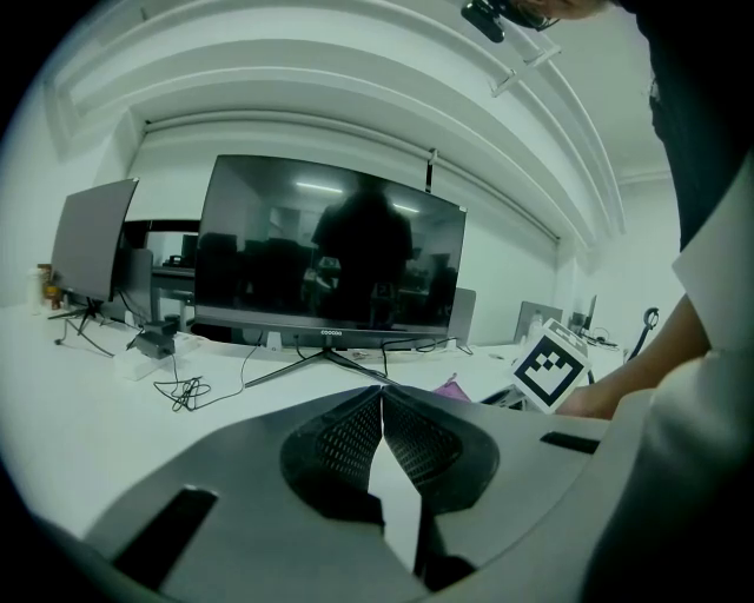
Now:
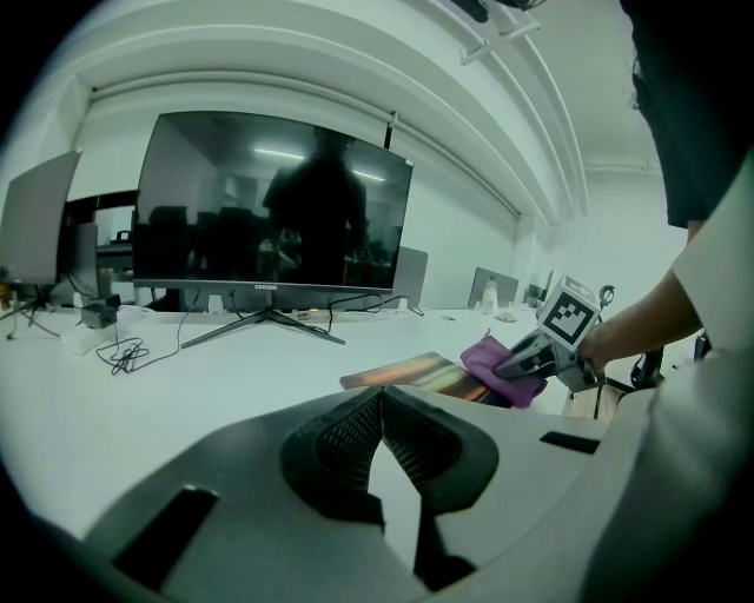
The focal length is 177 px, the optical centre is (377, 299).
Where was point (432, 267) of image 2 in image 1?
[480, 304]
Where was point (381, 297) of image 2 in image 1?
[434, 339]
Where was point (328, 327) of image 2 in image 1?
[384, 370]
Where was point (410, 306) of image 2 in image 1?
[459, 345]
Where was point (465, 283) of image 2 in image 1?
[511, 316]
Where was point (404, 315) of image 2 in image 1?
[453, 354]
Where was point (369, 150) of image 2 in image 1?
[426, 199]
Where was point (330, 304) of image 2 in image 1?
[383, 344]
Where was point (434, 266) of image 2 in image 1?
[481, 303]
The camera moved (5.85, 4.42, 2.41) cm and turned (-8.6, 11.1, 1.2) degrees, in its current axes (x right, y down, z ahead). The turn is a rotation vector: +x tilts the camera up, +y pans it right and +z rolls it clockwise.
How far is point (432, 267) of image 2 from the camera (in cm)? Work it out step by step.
Match in image 1: (480, 304)
Lens distortion: small
With the camera's turn undone = (480, 304) rotated by (8.6, -11.1, -1.2) degrees = (439, 276)
Parallax in y = 276 − 267 = 9 px, too small to triangulate
Estimated depth ≈ 111.9 cm
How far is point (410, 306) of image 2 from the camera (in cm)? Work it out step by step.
Match in image 1: (459, 345)
Lens distortion: small
With the camera's turn undone = (459, 345) rotated by (8.6, -11.1, -1.2) degrees = (419, 314)
Parallax in x = 419 − 410 = 9 px, too small to triangulate
Estimated depth ≈ 71.7 cm
